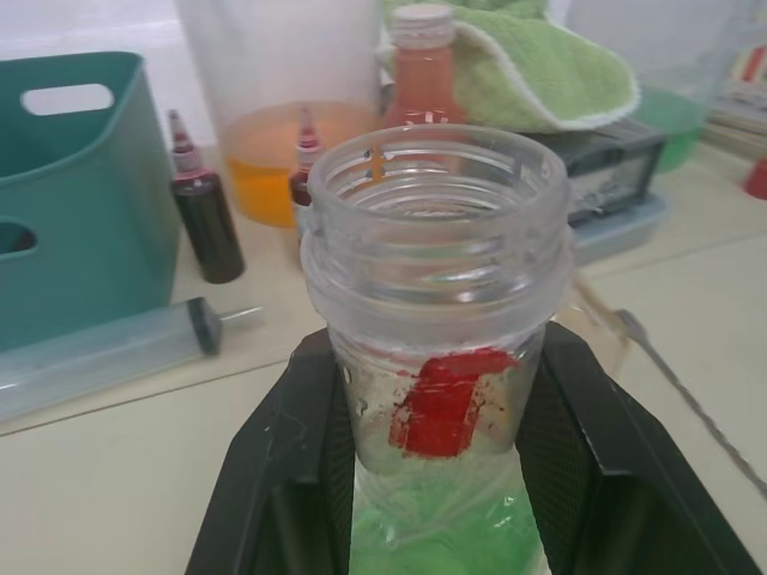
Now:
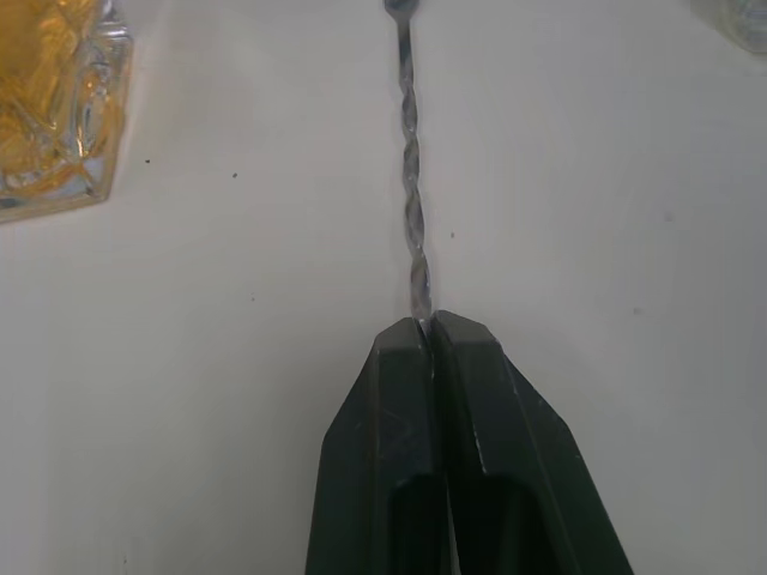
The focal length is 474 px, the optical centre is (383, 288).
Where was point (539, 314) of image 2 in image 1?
out of view
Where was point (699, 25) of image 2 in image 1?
out of view
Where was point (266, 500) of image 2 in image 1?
out of view
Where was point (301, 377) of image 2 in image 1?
out of view
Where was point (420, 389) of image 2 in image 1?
on the gripper
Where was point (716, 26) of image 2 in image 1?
out of view
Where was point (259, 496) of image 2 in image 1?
out of view
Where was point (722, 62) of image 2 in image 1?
out of view
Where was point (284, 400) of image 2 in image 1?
out of view
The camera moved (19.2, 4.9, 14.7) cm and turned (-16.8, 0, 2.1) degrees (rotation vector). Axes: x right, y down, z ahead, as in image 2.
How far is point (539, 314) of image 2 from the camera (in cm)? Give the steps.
Match in image 1: out of view, so can't triangulate
Depth ≈ 9.7 cm
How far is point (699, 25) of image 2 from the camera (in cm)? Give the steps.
Match in image 1: out of view, so can't triangulate
Depth ≈ 14.9 cm
